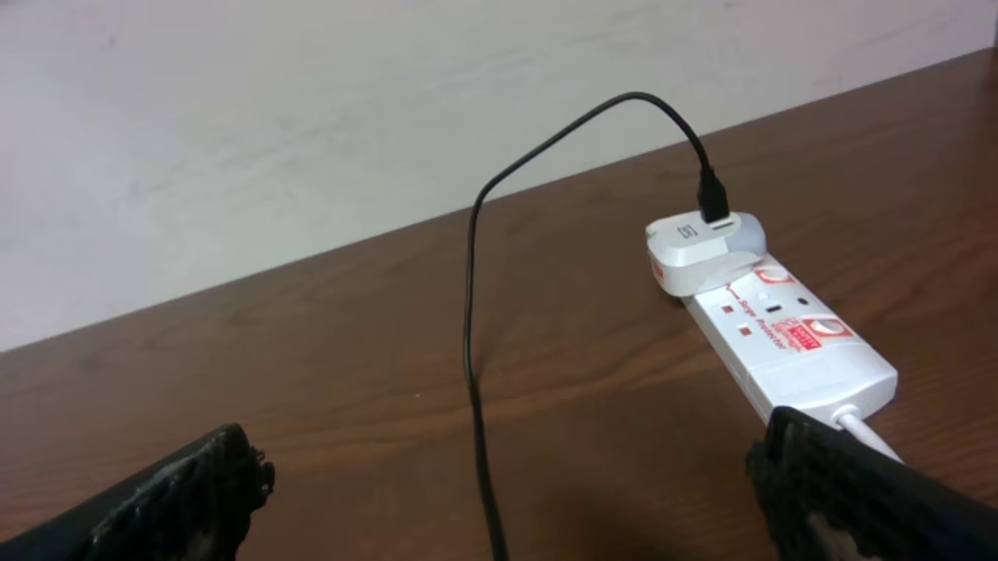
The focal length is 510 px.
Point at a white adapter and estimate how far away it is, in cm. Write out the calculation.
Pixel: (705, 254)
Endpoints: (652, 263), (762, 235)
Apparent size = sqrt((762 - 652)^2 + (263 - 235)^2) = 114 px
True size ≈ 6.8 cm
Distance from the camera = focal length * true size / apparent size = 510 * 6.8 / 114 = 30.4 cm
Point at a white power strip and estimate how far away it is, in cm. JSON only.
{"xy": [802, 363], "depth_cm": 25.6}
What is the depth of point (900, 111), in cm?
48.5
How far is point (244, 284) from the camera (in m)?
0.627
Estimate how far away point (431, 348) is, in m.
0.403
